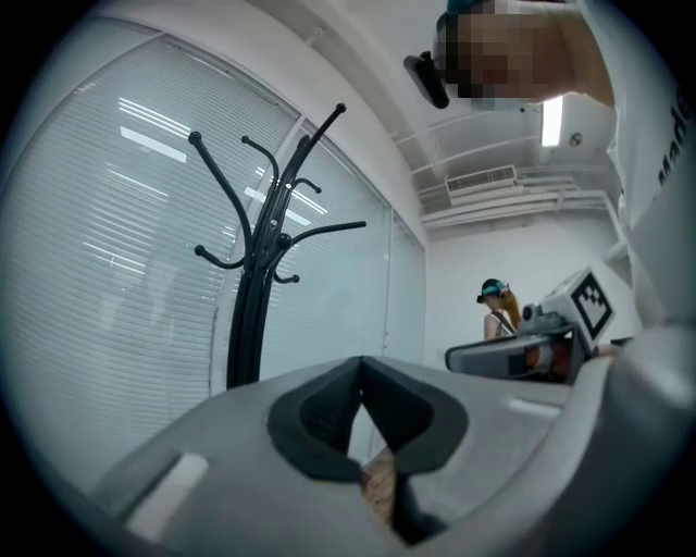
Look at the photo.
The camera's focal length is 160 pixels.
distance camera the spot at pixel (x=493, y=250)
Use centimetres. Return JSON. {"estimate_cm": 209.0}
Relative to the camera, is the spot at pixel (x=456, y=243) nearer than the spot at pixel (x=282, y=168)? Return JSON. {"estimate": false}
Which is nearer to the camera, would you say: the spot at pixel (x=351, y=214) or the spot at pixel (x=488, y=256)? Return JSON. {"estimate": "spot at pixel (x=351, y=214)"}
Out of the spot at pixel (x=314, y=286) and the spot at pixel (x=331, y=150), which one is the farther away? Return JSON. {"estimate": "spot at pixel (x=331, y=150)"}
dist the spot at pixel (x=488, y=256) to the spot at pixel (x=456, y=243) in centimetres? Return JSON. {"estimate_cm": 57.6}
